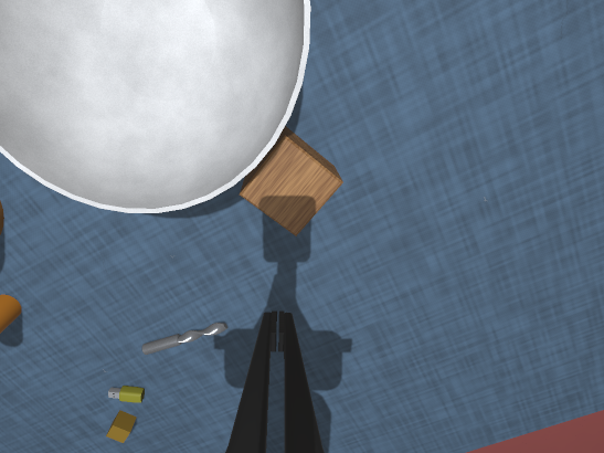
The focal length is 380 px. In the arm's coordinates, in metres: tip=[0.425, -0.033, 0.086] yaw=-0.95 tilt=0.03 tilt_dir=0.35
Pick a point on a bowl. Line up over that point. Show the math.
Bowl: at (124, 81)
Spot straight below the gripper: (278, 221)
Error right in the image ≈ -0.110 m
Error up in the image ≈ 0.086 m
Image right, in the arm's axes = (cos(yaw), sin(yaw)) = (cos(-0.95), sin(-0.95)) = (0.582, -0.813)
Image up, in the arm's axes = (-sin(yaw), cos(yaw)) = (0.813, 0.582)
Move = error right × image right + error up × image up = -0.110 × (0.582, -0.813) + 0.086 × (0.813, 0.582) = (0.006, 0.139) m
Target = tip + move = (0.425, -0.033) + (0.006, 0.139) = (0.431, 0.106) m
Length of the move = √(0.006² + 0.139²) = 0.139 m
Already lined up (within 0.02 m)? 0.139 ≥ 0.02, so no
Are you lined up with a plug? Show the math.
Plug: at (127, 393)
Spot straight below the gripper: (278, 221)
Error right in the image ≈ -0.150 m
Error up in the image ≈ -0.204 m
Image right, in the arm's axes = (cos(yaw), sin(yaw)) = (cos(-0.95), sin(-0.95)) = (0.582, -0.813)
Image up, in the arm's axes = (-sin(yaw), cos(yaw)) = (0.813, 0.582)
Move = error right × image right + error up × image up = -0.150 × (0.582, -0.813) + (-0.204) × (0.813, 0.582) = (-0.253, 0.003) m
Target = tip + move = (0.425, -0.033) + (-0.253, 0.003) = (0.172, -0.030) m
Length of the move = √((-0.253)² + 0.003²) = 0.253 m
Lined up (within 0.02 m)? 0.253 ≥ 0.02, so no
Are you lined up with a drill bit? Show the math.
Drill bit: at (182, 338)
Spot straight below the gripper: (278, 221)
Error right in the image ≈ -0.088 m
Error up in the image ≈ -0.135 m
Image right, in the arm's axes = (cos(yaw), sin(yaw)) = (cos(-0.95), sin(-0.95)) = (0.582, -0.813)
Image up, in the arm's axes = (-sin(yaw), cos(yaw)) = (0.813, 0.582)
Move = error right × image right + error up × image up = -0.088 × (0.582, -0.813) + (-0.135) × (0.813, 0.582) = (-0.161, -0.007) m
Target = tip + move = (0.425, -0.033) + (-0.161, -0.007) = (0.264, -0.040) m
Length of the move = √((-0.161)² + (-0.007)²) = 0.161 m
Lined up (within 0.02 m)? 0.161 ≥ 0.02, so no
